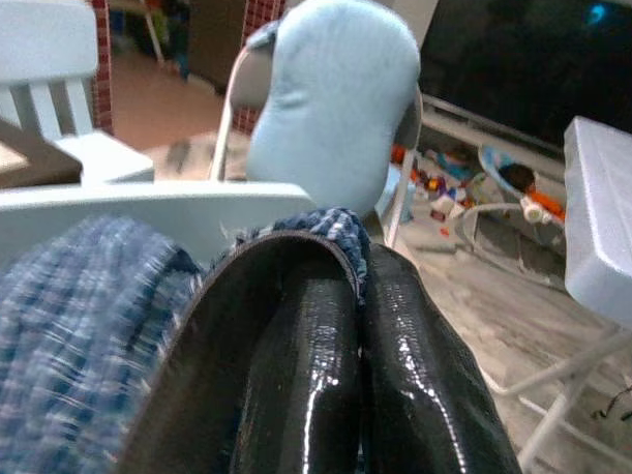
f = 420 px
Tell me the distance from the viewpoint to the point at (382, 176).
88.3 cm

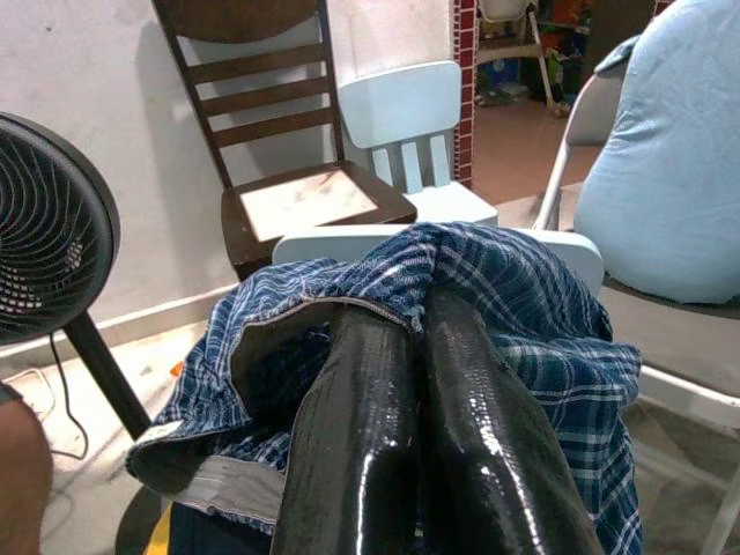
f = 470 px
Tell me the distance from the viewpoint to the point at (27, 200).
50.0 cm

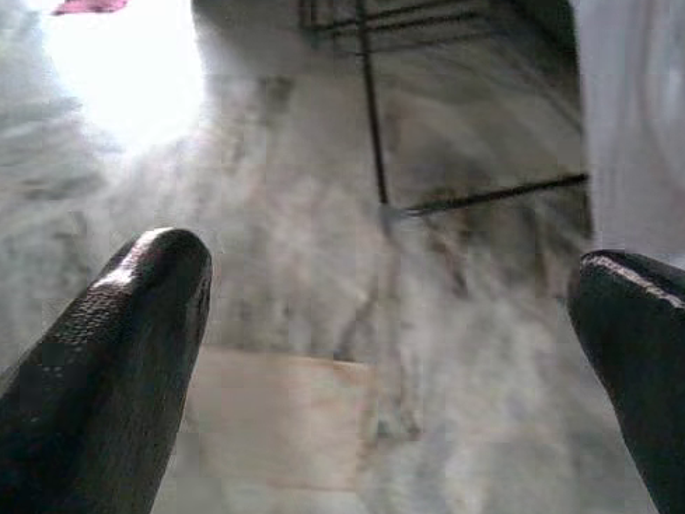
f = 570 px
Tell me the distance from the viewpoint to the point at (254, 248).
109.0 cm

